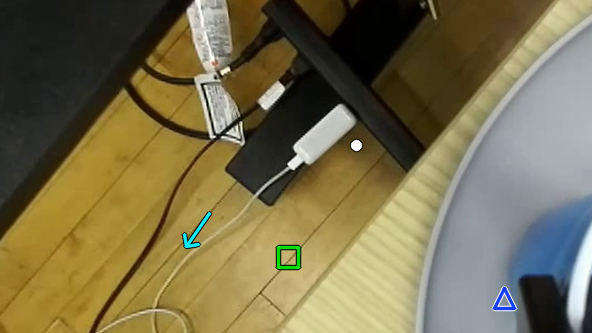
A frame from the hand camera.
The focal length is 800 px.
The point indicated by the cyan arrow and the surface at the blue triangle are 78.9 centimetres apart.
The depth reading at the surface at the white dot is 98.0 centimetres.
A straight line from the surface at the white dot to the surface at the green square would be 16.1 centimetres long.
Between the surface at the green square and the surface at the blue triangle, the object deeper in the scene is the surface at the green square.
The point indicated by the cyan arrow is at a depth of 102.2 centimetres.
